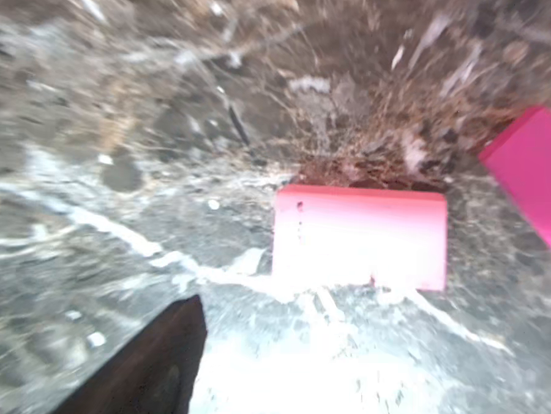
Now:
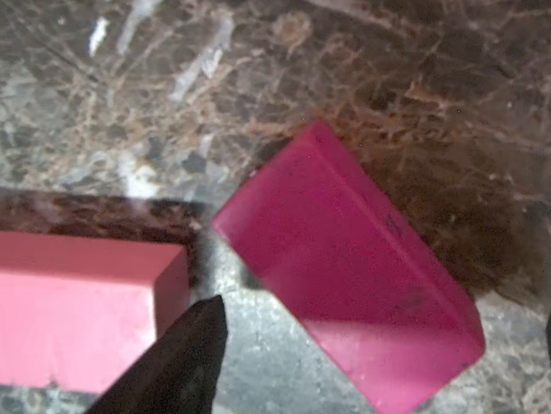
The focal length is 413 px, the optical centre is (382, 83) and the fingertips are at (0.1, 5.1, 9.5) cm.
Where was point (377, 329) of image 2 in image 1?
out of view
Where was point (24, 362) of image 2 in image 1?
[355, 264]
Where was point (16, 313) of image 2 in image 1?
[354, 228]
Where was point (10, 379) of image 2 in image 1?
[343, 278]
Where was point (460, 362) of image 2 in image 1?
out of view
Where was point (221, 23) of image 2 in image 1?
[473, 48]
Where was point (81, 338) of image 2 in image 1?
[395, 245]
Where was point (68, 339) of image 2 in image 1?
[387, 246]
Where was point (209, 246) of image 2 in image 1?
[457, 194]
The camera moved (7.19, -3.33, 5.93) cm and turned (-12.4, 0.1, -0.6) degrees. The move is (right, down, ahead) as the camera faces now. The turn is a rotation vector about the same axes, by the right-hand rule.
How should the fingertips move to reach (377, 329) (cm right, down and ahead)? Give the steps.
Match in image 1: out of view, so can't triangulate
Estimated depth ≈ 9.0 cm
Right of the camera ≈ -0.1 cm
Down from the camera ≈ 5.0 cm
From the fingertips = (right, down, depth) - fingertips = (-0.1, 5.0, 9.0) - (0.1, 5.1, 9.5) = (-0.2, -0.1, -0.5) cm
Would the fingertips close on that exact spot? yes
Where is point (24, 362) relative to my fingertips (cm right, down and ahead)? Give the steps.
Match in image 1: (355, 264)
Lens distortion: small
With the camera's turn undone = (355, 264) rotated by (12.4, -0.1, 0.6) degrees = (355, 165)
Shift in x = 355 - 24 = 331 px
Pixels from centre = 355 - 382 = -27 px
Depth = (focal length · move right - pixels from centre · move ahead) / shift = (413 · 7.19 - (-27) · 5.93) / 331 = (2969.47 - (-160.11)) / 331 = 3129.58 / 331 = 9.5 cm
Right of the camera ≈ -8.3 cm
Down from the camera ≈ 6.0 cm
From the fingertips = (right, down, depth) - fingertips = (-8.3, 6.0, 9.5) - (0.1, 5.1, 9.5) = (-8.4, 0.9, 0.0) cm
Would the fingertips close on that exact spot? no
